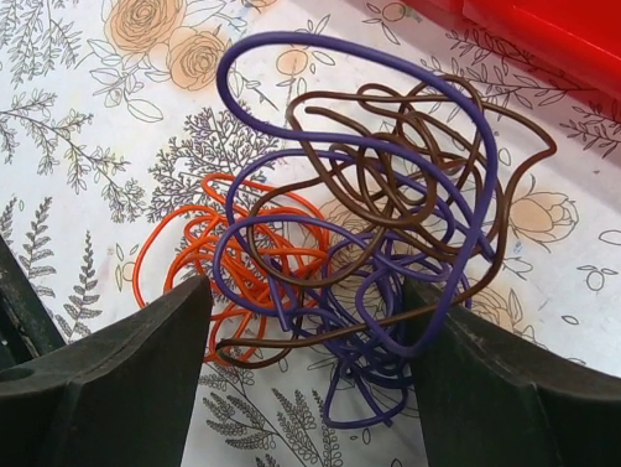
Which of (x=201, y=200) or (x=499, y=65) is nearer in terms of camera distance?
(x=499, y=65)

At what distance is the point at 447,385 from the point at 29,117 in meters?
0.218

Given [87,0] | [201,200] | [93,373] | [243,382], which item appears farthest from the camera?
[87,0]

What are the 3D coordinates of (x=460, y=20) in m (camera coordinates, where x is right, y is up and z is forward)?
(0.053, 0.075, 0.169)

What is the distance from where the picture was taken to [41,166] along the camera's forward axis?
0.701 feet

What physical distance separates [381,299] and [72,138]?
0.153 m

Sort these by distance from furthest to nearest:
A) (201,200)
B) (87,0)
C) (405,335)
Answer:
(87,0) > (201,200) > (405,335)

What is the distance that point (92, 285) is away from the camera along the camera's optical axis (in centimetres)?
19.1

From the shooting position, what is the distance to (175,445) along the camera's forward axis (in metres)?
0.113

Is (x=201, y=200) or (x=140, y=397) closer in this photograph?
(x=140, y=397)

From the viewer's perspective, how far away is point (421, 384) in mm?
126

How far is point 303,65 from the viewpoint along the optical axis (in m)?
0.185

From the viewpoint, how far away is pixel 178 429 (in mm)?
115

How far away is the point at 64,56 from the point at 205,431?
180mm

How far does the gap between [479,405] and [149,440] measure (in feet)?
0.205

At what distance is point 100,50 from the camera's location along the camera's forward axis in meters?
0.219

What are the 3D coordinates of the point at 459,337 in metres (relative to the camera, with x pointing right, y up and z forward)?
(0.029, -0.020, 0.095)

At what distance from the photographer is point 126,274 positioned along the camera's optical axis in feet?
0.615

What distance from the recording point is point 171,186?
19.0 centimetres

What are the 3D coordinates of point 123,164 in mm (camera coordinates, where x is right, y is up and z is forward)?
(-78, 29, 200)

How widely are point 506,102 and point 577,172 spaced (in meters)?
0.032

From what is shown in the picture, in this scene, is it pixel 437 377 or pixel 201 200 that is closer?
pixel 437 377

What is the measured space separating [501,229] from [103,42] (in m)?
0.190
